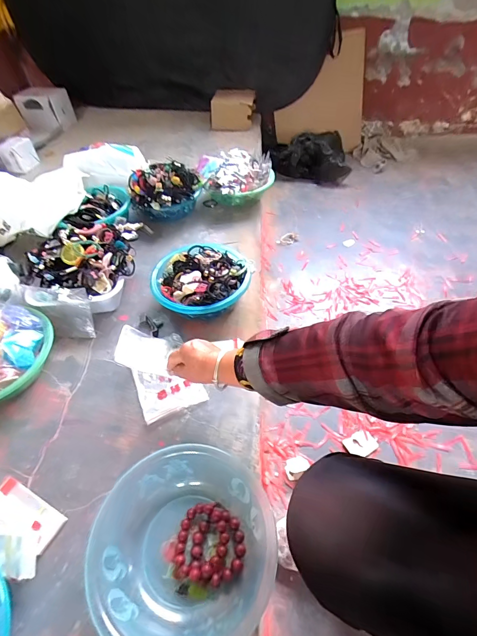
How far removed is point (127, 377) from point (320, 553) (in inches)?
19.03

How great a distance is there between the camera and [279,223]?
1362 millimetres

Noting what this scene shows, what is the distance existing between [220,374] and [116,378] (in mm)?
280

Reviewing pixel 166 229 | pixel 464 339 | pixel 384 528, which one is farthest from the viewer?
pixel 166 229

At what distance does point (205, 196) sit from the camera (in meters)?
1.070

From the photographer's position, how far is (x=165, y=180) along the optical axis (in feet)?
3.118

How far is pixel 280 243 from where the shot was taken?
128.2 centimetres

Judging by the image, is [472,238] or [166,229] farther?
[472,238]

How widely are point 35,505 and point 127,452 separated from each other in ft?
0.482

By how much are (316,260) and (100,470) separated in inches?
37.44

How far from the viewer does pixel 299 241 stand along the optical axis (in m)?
1.284

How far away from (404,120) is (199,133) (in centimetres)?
115.2

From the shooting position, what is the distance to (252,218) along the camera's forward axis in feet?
3.585

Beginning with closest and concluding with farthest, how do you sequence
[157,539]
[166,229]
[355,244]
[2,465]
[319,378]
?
[319,378] → [157,539] → [2,465] → [166,229] → [355,244]

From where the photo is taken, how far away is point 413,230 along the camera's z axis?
51.49 inches

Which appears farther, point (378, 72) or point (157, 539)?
point (378, 72)

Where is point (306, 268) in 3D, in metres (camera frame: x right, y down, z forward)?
(0.242, -0.176, 1.169)

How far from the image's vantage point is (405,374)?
26.8 cm

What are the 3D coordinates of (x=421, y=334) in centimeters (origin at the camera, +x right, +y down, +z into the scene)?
(14.6, 1.3, 26.2)

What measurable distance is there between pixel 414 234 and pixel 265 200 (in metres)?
0.634

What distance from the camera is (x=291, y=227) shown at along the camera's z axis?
4.427 feet

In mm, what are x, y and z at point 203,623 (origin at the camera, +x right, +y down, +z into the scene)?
(-44, 383, 414)

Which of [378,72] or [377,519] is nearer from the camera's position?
[377,519]
